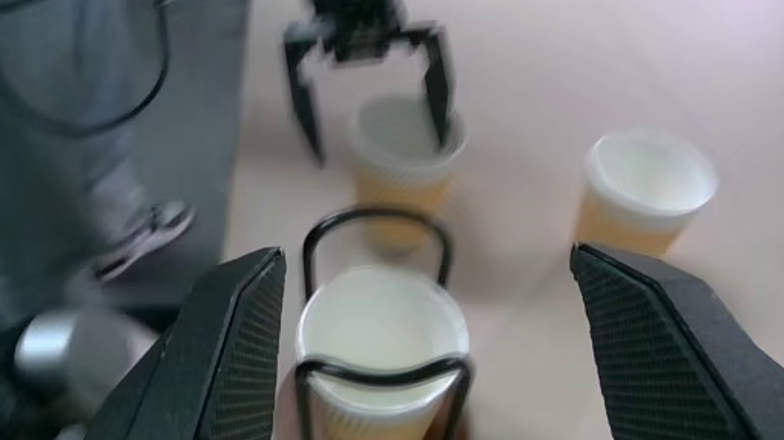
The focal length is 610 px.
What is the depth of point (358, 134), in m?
0.381
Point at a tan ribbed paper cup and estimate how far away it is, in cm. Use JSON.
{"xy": [649, 183], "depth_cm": 39.9}
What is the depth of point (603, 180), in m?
0.362
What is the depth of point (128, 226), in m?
1.124
